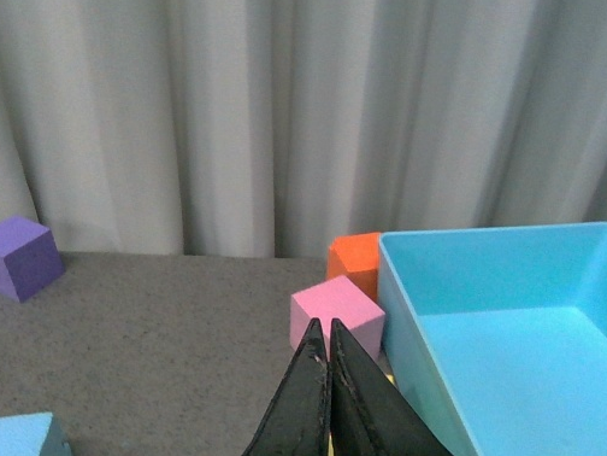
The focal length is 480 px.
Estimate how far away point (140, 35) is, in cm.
45.4
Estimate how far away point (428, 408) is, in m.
0.33
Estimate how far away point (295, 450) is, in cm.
6.5
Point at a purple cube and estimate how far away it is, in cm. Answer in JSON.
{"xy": [15, 253], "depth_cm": 48.6}
